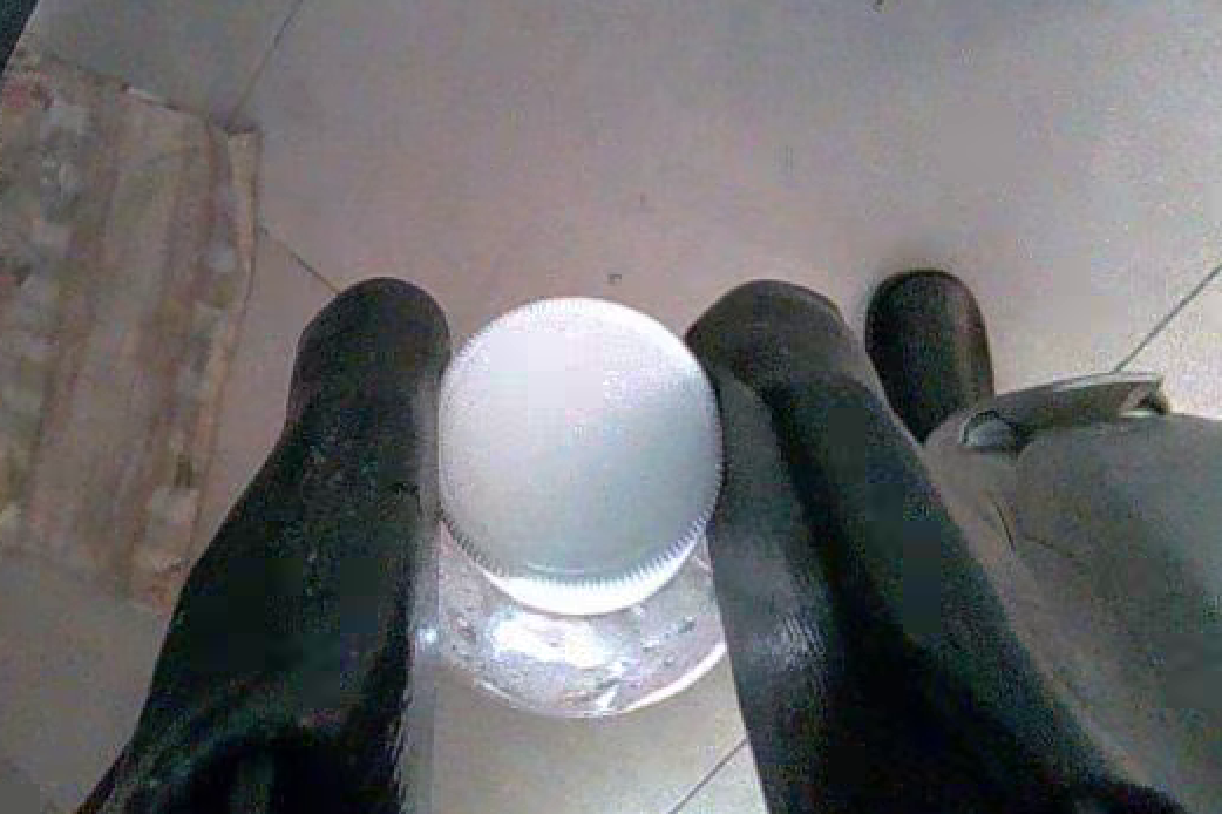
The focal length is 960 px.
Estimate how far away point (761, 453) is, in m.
0.08
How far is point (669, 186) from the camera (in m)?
0.64
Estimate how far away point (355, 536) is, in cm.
6.2
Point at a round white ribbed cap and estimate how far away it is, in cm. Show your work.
Pixel: (575, 407)
Edge pixels: (580, 299), (580, 613)
Size in the image = 613 - 299 = 314 px
Real size ≈ 3.0 cm
Depth = focal length × real size / size in the image = 960 × 3.0 / 314 = 9.2 cm
